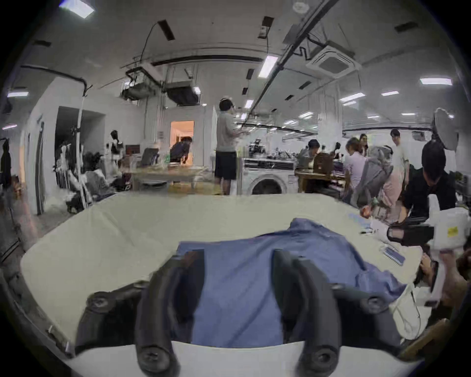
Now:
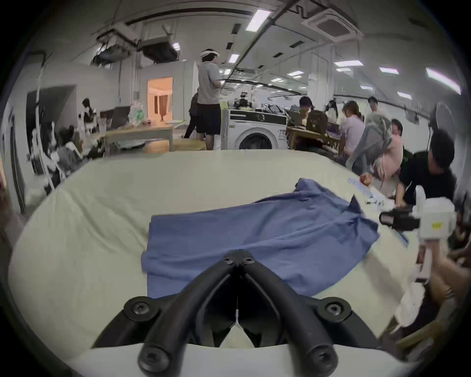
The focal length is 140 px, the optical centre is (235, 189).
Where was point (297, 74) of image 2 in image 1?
[308, 115]
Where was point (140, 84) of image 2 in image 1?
[164, 125]
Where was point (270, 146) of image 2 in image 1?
[280, 191]
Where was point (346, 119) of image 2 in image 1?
[349, 156]
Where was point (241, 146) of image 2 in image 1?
[253, 191]
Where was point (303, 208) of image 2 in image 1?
[292, 242]
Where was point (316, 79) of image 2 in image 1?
[325, 118]
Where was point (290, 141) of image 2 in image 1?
[299, 183]
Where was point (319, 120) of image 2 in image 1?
[324, 162]
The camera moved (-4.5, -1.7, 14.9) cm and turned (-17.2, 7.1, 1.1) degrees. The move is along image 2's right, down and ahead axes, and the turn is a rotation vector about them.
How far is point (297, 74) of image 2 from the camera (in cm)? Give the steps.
Same point in image 1: (308, 115)
Lens distortion: too large to triangulate
Depth ≈ 541.1 cm
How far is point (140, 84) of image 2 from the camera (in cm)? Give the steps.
Same point in image 1: (164, 125)
Lens distortion: too large to triangulate
Depth ≈ 368.2 cm
